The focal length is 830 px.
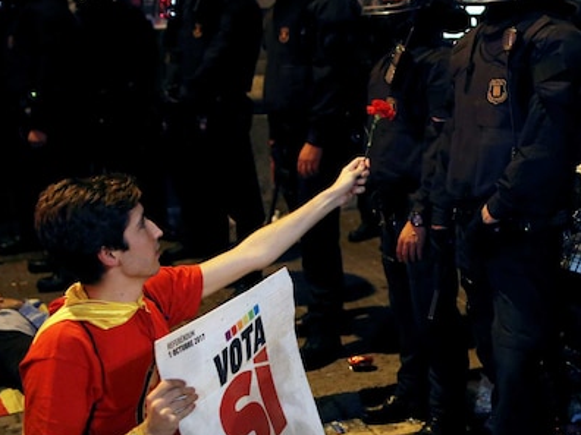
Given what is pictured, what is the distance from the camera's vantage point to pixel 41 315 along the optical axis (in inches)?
217

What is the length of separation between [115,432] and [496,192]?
155 cm

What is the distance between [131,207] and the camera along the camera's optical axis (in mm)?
2427

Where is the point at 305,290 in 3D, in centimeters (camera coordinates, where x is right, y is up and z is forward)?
(13, -57, 649)

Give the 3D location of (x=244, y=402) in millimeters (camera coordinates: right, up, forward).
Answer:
(-129, -535, 2451)

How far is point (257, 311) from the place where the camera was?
8.31ft

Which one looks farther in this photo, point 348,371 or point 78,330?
point 348,371

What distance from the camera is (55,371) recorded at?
2.24 m

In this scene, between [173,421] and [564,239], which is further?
[564,239]

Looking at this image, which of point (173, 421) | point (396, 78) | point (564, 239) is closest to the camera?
point (173, 421)

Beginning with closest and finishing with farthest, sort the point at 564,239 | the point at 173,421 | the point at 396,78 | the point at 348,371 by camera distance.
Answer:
the point at 173,421
the point at 564,239
the point at 396,78
the point at 348,371

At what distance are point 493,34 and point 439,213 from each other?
77 cm

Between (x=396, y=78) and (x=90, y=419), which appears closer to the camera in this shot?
(x=90, y=419)

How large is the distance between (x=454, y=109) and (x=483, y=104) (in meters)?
0.25

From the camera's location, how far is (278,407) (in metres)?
2.64

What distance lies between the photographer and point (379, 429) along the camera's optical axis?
433cm

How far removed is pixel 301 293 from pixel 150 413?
435 centimetres

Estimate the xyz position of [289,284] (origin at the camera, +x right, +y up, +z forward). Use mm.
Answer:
(2, -217, 2701)

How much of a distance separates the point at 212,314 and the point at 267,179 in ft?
22.1

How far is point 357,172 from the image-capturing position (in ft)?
9.87

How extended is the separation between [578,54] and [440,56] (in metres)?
1.03

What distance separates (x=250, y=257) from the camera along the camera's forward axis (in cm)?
289

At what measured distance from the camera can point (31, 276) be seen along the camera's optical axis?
732 centimetres
